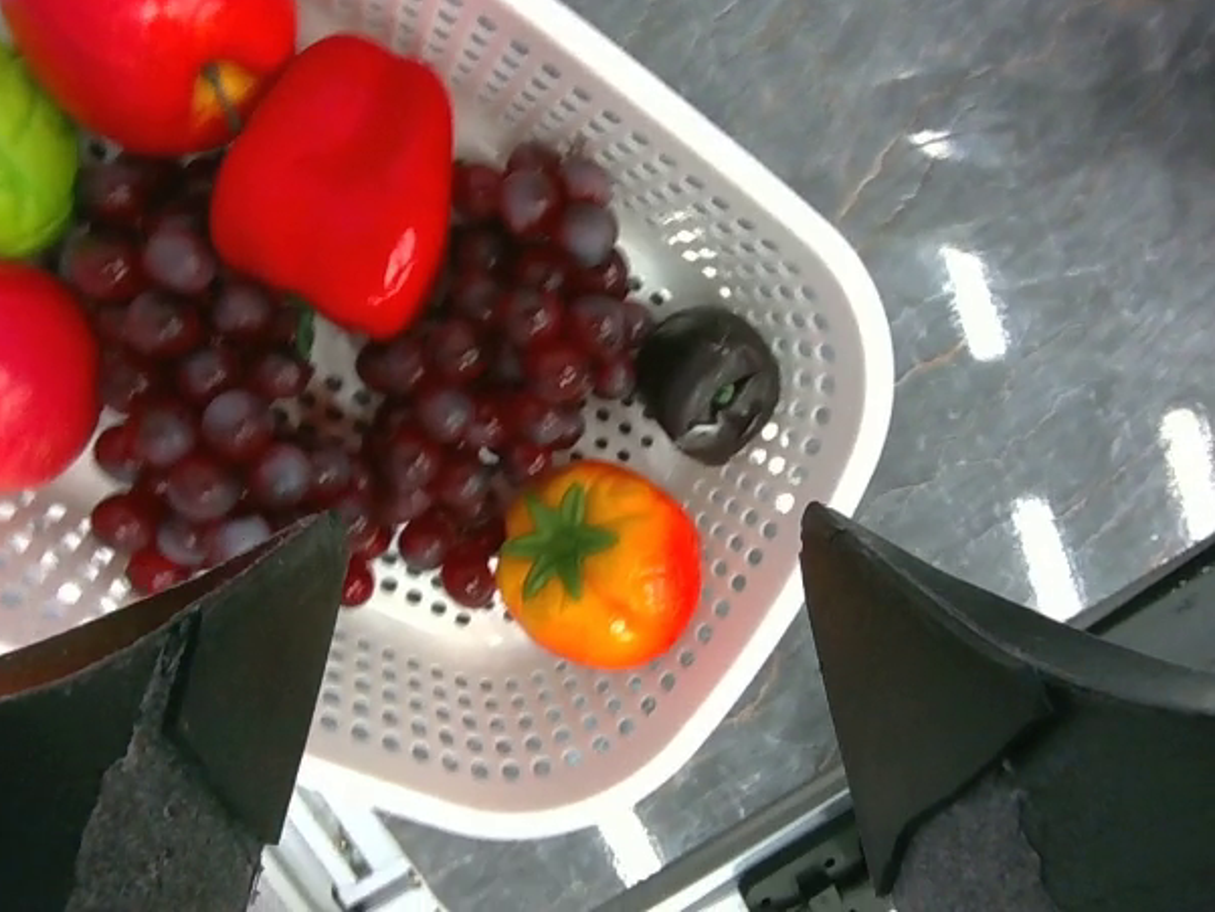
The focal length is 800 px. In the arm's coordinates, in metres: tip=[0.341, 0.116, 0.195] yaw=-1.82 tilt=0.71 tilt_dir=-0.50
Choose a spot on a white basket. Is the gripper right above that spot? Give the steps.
White basket: at (831, 328)
Spot straight below the gripper: (496, 415)
Offset right in the image ≈ 0.117 m
Offset up in the image ≈ 0.029 m
Image right, in the arm's axes = (cos(yaw), sin(yaw)) = (cos(-1.82), sin(-1.82)) = (-0.247, -0.969)
Image up, in the arm's axes = (-sin(yaw), cos(yaw)) = (0.969, -0.247)
Move = offset right × image right + offset up × image up = 0.117 × (-0.247, -0.969) + 0.029 × (0.969, -0.247) = (-0.001, -0.121) m
Goal = tip + move = (0.341, 0.116) + (-0.001, -0.121) = (0.340, -0.005) m
Distance to move = √((-0.001)² + (-0.121)²) = 0.121 m
Lined up (within 0.02 m)? 0.121 ≥ 0.02, so no
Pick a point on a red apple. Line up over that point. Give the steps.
Red apple: at (144, 21)
Spot straight below the gripper: (496, 415)
Offset right in the image ≈ -0.094 m
Offset up in the image ≈ 0.113 m
Image right, in the arm's axes = (cos(yaw), sin(yaw)) = (cos(-1.82), sin(-1.82)) = (-0.247, -0.969)
Image up, in the arm's axes = (-sin(yaw), cos(yaw)) = (0.969, -0.247)
Move = offset right × image right + offset up × image up = -0.094 × (-0.247, -0.969) + 0.113 × (0.969, -0.247) = (0.133, 0.063) m
Goal = tip + move = (0.341, 0.116) + (0.133, 0.063) = (0.474, 0.179) m
Distance to move = √(0.133² + 0.063²) = 0.147 m
Lined up before the move (within 0.02 m)? 0.147 ≥ 0.02, so no
